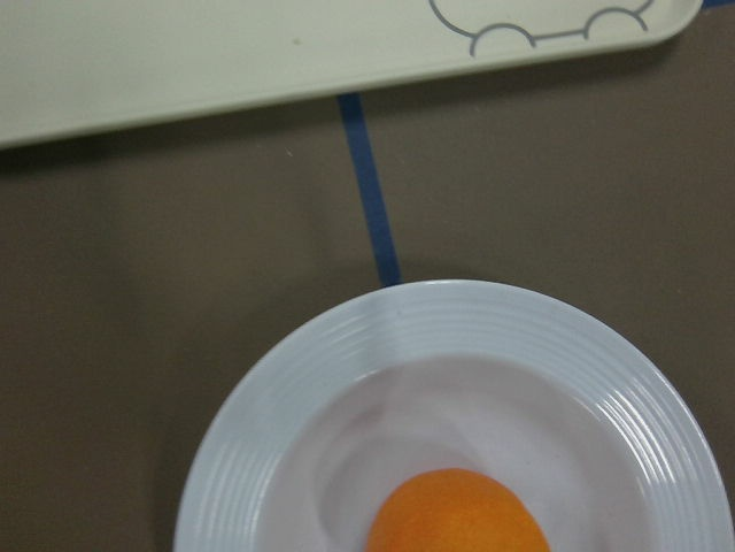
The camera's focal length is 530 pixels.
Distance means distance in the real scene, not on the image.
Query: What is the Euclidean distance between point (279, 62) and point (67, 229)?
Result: 12.1 cm
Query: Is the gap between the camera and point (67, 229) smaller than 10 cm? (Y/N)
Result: N
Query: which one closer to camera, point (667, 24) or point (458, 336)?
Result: point (458, 336)
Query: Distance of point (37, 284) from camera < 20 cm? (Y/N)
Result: N
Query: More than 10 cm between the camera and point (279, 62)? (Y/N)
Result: Y
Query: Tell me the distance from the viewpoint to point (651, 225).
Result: 25.1 cm
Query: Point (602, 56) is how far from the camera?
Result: 25.3 cm
